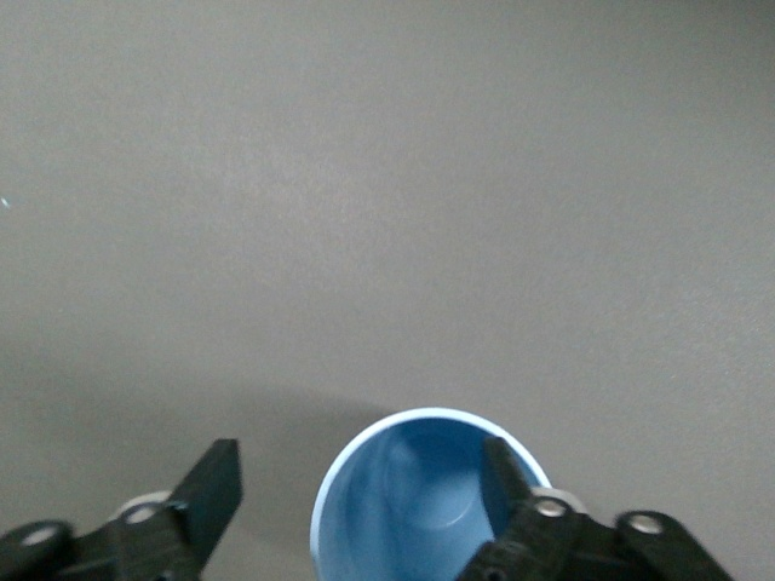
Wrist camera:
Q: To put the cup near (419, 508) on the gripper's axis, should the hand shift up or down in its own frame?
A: down
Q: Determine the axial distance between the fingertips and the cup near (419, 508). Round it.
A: 7cm
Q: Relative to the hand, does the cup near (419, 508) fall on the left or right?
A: right
